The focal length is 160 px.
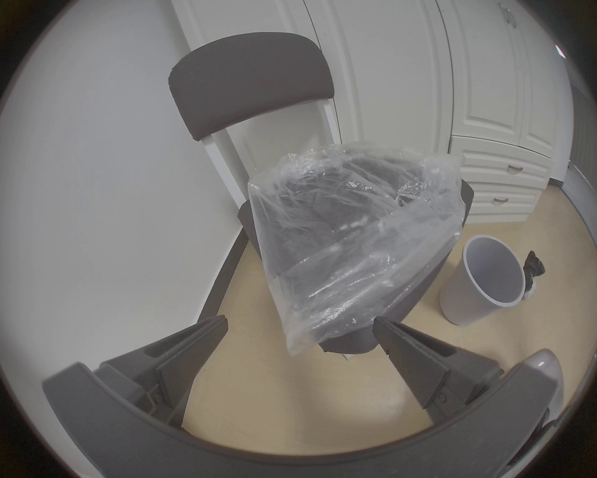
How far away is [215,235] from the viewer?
28.64 inches

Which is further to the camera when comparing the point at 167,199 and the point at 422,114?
the point at 167,199

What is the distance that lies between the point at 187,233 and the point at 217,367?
55.8 cm

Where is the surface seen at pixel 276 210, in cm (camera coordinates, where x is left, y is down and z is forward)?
(3.0, -4.1, 22.4)

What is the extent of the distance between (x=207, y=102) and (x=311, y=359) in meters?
0.734

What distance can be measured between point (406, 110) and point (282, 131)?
0.419 meters

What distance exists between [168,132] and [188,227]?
0.404 m

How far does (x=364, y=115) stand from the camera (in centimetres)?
40.7

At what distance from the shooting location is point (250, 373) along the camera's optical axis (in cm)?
46.4

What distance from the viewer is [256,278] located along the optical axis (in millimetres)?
755

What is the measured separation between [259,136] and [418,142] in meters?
0.565

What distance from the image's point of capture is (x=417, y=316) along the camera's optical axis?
44.3cm

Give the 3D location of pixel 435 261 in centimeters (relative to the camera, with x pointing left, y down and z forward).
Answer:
(-13.3, 2.1, 12.6)

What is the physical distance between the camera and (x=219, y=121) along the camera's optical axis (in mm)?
257

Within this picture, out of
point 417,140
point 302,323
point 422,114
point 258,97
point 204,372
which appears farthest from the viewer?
point 204,372

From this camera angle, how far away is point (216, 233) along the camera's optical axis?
73.5cm

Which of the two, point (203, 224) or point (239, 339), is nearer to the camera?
point (239, 339)

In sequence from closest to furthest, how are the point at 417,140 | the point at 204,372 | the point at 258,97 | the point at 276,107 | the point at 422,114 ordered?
the point at 258,97 < the point at 276,107 < the point at 422,114 < the point at 417,140 < the point at 204,372

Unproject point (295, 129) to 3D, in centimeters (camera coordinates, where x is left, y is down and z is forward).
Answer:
(0.8, -37.3, 48.3)

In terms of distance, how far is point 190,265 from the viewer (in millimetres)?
578

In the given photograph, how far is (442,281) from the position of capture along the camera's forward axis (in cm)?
48.0

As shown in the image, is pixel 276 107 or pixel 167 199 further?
pixel 167 199

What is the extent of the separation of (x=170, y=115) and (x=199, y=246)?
0.581 metres
